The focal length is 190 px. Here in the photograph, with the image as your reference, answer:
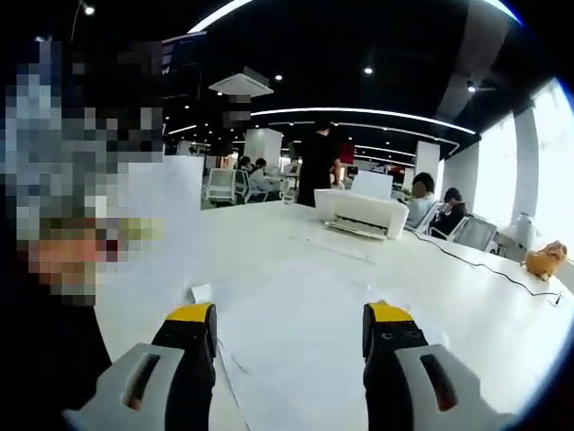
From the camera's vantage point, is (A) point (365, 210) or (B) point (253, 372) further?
(A) point (365, 210)

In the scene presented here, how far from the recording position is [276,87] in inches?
133.48

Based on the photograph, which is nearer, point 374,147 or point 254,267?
point 254,267

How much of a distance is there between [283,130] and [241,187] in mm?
3309

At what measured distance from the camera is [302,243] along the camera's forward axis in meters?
0.580

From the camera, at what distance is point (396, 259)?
1.692 ft

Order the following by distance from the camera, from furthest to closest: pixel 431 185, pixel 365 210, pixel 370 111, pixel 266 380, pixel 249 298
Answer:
pixel 370 111
pixel 431 185
pixel 365 210
pixel 249 298
pixel 266 380

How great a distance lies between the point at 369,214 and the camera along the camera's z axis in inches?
30.30

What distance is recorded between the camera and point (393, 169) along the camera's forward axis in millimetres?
5096

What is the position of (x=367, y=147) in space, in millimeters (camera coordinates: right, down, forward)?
(2458, -2087, 5283)

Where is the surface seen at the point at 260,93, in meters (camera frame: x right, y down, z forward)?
(-0.505, -2.300, 3.090)

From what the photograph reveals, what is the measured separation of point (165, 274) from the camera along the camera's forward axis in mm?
314

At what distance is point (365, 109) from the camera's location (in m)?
3.554

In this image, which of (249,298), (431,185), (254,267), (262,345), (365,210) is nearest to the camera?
(262,345)

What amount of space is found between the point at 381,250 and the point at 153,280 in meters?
0.639

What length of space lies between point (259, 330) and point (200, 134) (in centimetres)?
568.8

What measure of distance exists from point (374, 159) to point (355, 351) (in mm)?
5964

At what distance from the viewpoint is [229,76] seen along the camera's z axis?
97.34 inches

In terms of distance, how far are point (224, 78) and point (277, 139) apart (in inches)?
140.24

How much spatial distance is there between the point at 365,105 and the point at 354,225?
397.7 centimetres

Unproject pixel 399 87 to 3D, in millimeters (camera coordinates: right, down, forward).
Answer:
(2003, -2298, 2446)

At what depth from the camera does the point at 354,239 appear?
26.69 inches
